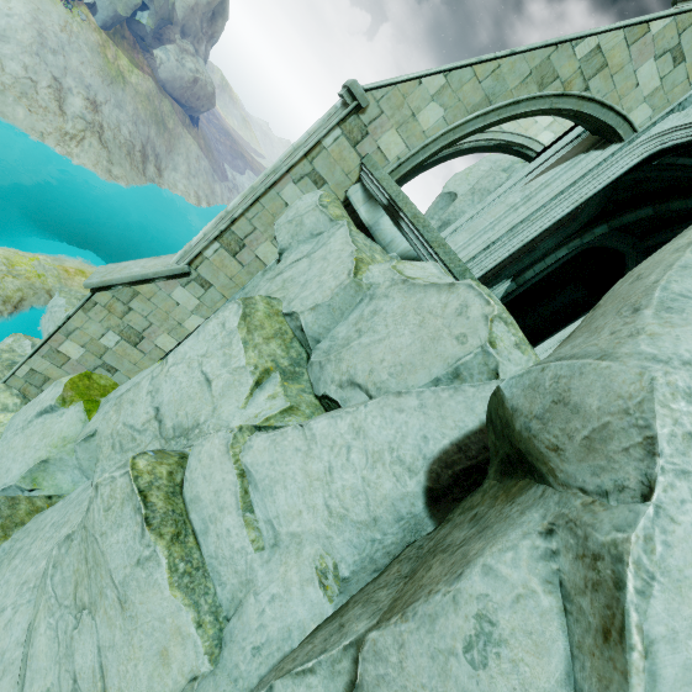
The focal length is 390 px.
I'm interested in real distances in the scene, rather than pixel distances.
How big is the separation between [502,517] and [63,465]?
763 cm

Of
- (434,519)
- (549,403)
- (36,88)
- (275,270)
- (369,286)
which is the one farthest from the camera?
(36,88)

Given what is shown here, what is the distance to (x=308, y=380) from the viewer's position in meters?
4.30

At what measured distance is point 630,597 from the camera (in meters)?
0.83

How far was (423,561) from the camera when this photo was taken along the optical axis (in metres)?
1.68

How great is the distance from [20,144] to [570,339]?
112ft

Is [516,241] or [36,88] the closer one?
[516,241]

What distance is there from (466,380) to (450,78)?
6.43 metres

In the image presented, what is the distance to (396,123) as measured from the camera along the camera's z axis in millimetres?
7210

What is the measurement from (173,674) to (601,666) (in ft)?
8.01

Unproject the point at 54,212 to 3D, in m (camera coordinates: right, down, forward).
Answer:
(-19.89, -9.16, 26.65)

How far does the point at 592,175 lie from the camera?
8110mm

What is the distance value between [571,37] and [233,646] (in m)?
9.61

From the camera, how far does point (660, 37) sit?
22.7 feet

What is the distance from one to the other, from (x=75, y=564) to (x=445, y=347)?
132 inches

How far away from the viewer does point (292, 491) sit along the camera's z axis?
2.61 m

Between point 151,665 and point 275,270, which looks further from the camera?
point 275,270

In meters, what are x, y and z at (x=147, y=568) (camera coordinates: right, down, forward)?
(-1.23, 1.37, 2.52)

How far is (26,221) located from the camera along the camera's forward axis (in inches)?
942

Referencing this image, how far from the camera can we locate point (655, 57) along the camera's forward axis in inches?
279

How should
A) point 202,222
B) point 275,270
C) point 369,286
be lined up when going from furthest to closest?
point 202,222, point 275,270, point 369,286

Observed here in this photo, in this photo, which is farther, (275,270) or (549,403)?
(275,270)

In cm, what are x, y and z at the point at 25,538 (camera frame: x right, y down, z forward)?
(-411, 245, 520)
